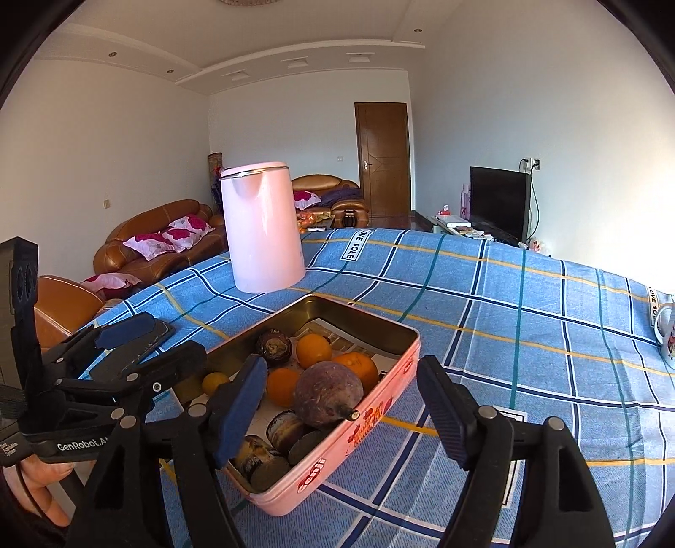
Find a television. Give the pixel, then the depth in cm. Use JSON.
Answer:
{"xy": [499, 197], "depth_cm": 145.9}

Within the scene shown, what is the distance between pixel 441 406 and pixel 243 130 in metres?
4.685

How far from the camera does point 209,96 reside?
314.8 cm

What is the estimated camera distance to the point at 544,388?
0.189 meters

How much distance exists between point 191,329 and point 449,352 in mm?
348

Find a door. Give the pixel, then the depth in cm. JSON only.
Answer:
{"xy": [383, 160], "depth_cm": 392.0}

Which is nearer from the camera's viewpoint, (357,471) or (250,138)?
(357,471)

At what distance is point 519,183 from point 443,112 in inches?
72.82

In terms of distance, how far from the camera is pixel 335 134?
3653mm

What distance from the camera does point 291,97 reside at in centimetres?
330.8

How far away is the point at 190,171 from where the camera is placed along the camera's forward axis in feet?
10.446

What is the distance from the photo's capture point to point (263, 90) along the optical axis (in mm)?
3214

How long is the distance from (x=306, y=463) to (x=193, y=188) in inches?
166.94

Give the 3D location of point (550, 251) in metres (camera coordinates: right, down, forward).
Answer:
(1.273, -0.241, 1.183)

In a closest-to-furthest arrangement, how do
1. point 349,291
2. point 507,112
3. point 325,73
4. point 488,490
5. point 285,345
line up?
point 488,490 → point 285,345 → point 349,291 → point 507,112 → point 325,73

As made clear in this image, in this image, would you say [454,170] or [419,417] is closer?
[419,417]

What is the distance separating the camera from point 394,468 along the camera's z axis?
6.06 inches

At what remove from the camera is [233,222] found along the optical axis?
389mm

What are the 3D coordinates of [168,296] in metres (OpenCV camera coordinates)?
(-0.309, 0.010, 0.392)
